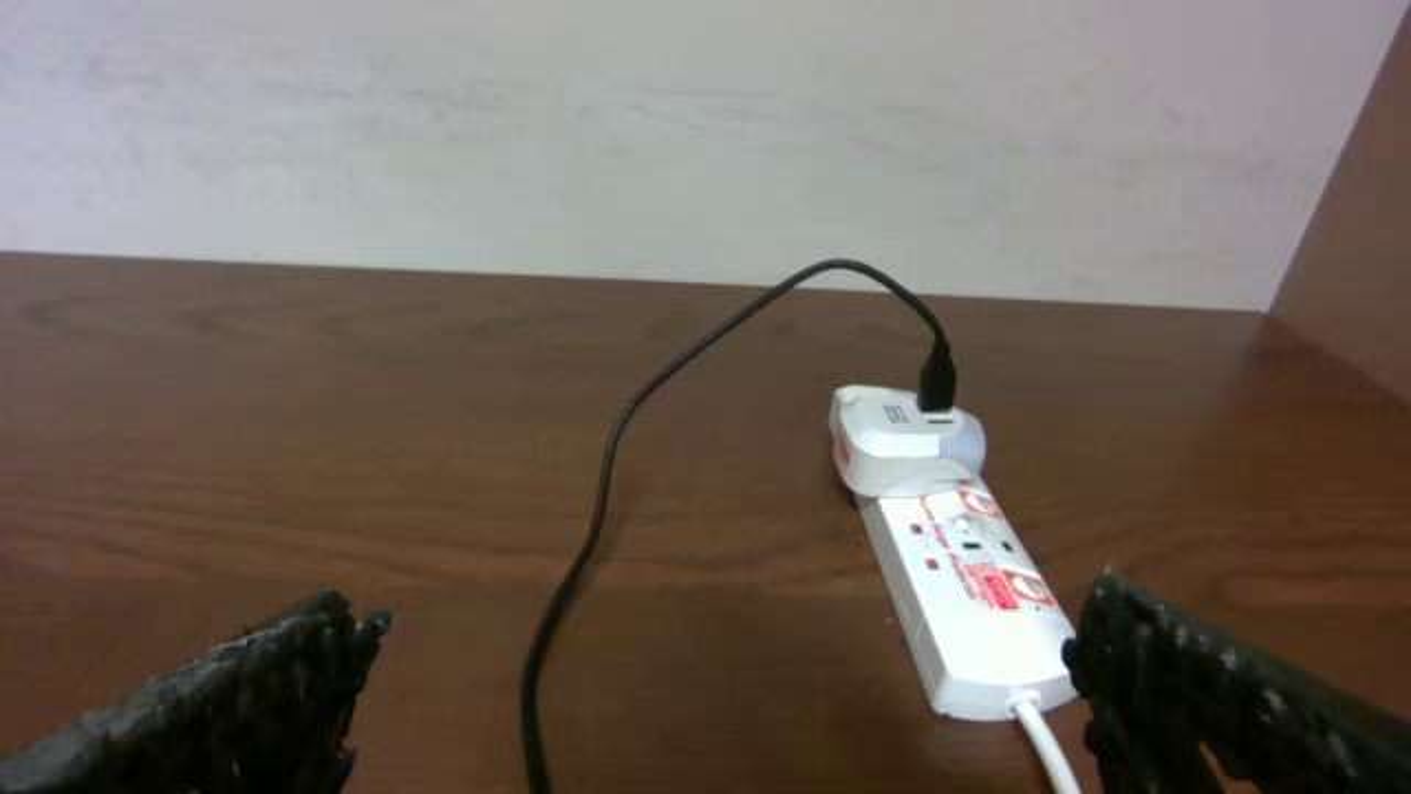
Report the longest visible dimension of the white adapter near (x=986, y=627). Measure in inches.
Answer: 6.2 in
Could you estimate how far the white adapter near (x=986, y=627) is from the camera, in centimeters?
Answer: 27.6 cm
